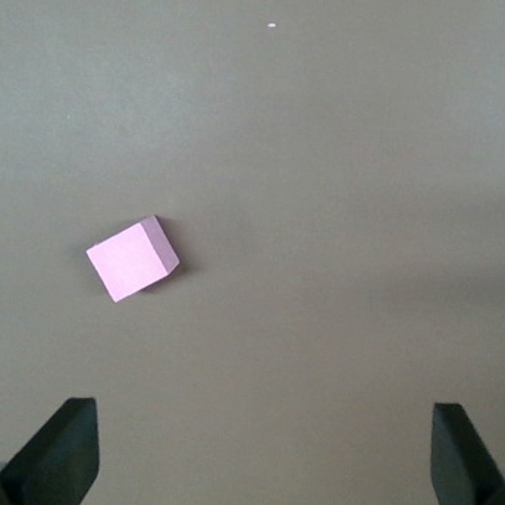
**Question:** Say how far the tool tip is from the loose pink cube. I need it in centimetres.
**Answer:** 42.7

